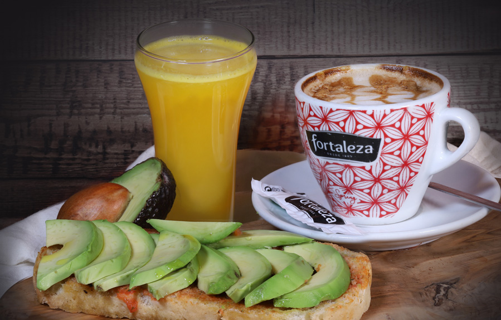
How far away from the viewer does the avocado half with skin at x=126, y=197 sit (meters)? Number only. 0.460
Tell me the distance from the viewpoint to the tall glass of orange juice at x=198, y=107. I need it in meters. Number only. 0.469
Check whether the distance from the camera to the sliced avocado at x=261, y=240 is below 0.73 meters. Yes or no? yes
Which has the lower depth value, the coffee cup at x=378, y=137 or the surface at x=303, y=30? coffee cup at x=378, y=137
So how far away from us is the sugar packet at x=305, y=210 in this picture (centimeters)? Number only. 46.1
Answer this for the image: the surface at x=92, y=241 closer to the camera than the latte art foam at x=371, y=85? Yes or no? yes
